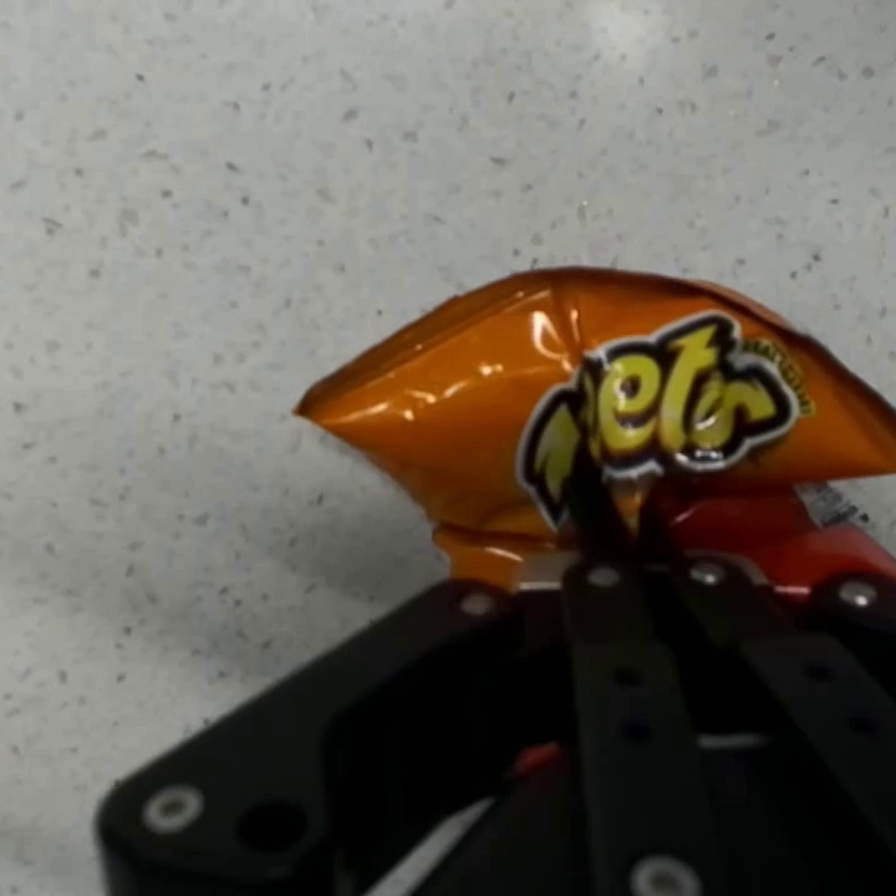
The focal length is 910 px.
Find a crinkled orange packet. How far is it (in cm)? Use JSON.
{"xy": [644, 365], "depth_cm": 14.2}
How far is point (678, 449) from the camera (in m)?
0.144
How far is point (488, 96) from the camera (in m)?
0.180
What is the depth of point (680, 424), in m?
0.144
